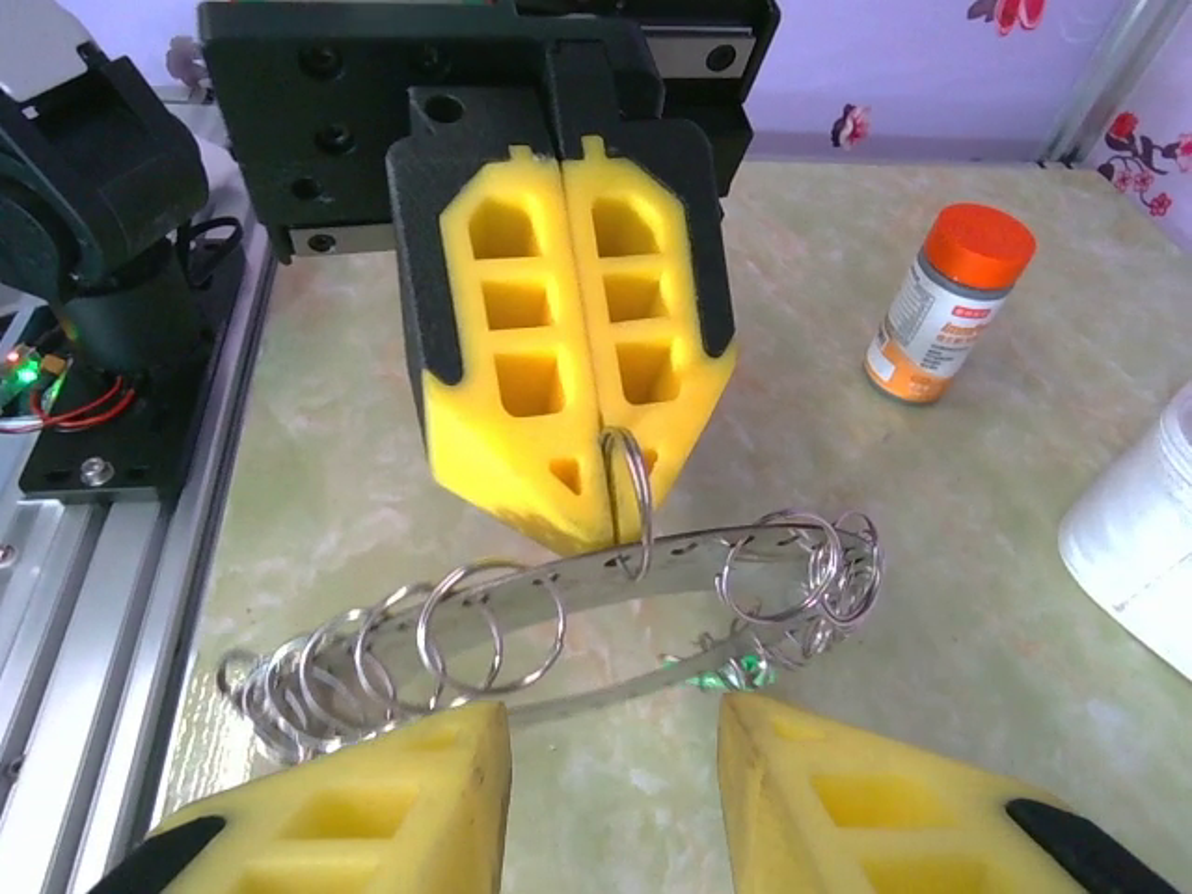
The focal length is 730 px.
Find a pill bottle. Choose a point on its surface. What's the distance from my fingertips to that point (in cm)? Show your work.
Where the fingertips would meet: at (614, 732), depth ≈ 9.3 cm
Pill bottle: at (975, 256), depth ≈ 36.2 cm
Forward = object depth − fingertip depth = 36.2 − 9.3 = 26.9 cm
Right of the fingertips ≈ 18.6 cm
Down from the fingertips ≈ -13.3 cm
Straight-line distance = √(forward² + right² + down²) = √(26.9² + 18.6² + (-13.3)²) = 35.3 cm
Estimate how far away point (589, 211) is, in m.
0.113
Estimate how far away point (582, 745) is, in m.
0.295
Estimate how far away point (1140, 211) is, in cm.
62.9
